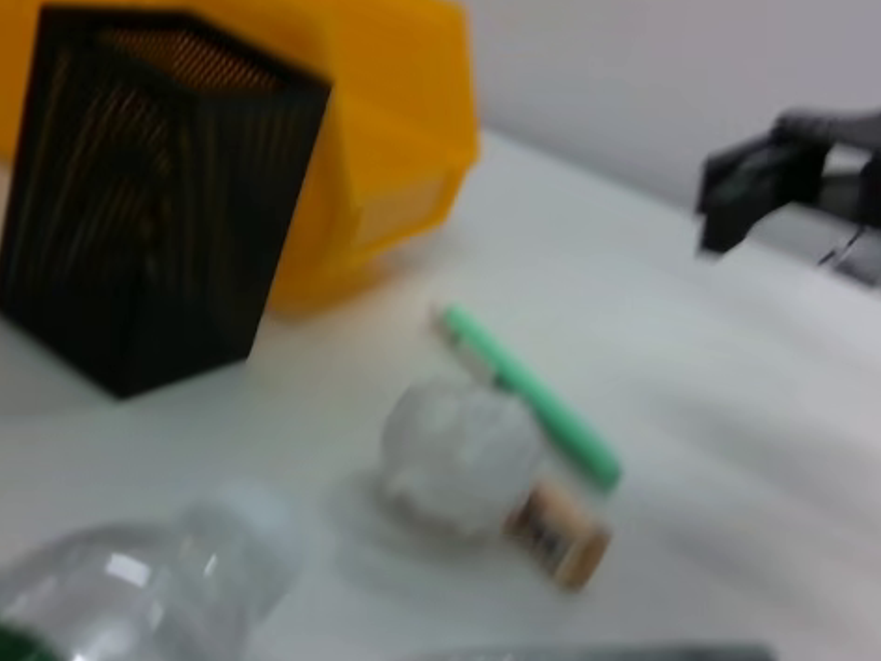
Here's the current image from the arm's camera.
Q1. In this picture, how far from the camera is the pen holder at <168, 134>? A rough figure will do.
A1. The camera is 34 centimetres from the pen holder at <168, 134>.

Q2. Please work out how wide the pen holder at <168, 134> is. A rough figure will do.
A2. Close to 10 centimetres.

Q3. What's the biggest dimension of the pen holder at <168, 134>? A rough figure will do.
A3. Somewhere around 14 centimetres.

